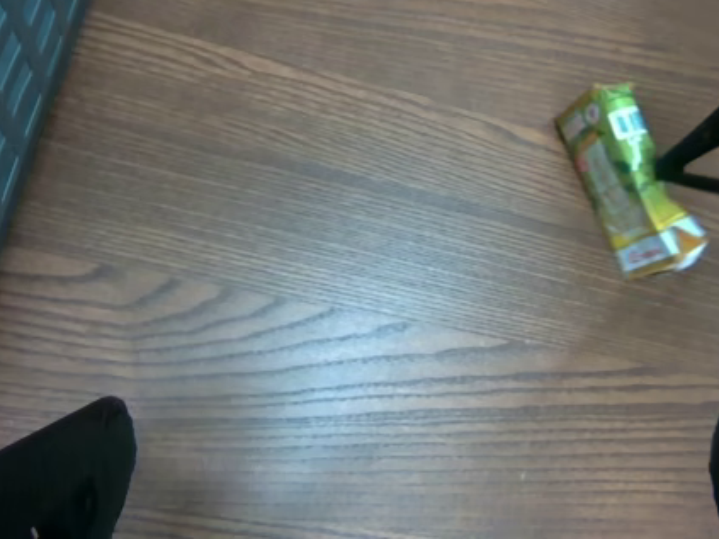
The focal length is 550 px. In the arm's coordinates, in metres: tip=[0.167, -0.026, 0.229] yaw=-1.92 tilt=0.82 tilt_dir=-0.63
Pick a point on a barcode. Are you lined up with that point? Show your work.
Barcode: pixel (628, 124)
Where the gripper would land, going straight down: (288, 419)
Offset right in the image ≈ 0.211 m
Offset up in the image ≈ 0.197 m
Image right, in the arm's axes = (cos(yaw), sin(yaw)) = (cos(-1.92), sin(-1.92)) = (-0.342, -0.940)
Image up, in the arm's axes = (-sin(yaw), cos(yaw)) = (0.940, -0.342)
Move = offset right · image right + offset up · image up = 0.211 · (-0.342, -0.940) + 0.197 · (0.940, -0.342) = (0.113, -0.266) m
New position = tip + move = (0.167, -0.026) + (0.113, -0.266) = (0.280, -0.292) m
Length of the move = √(0.113² + (-0.266)²) = 0.289 m
Lined up (within 0.02 m)? 0.289 ≥ 0.02, so no
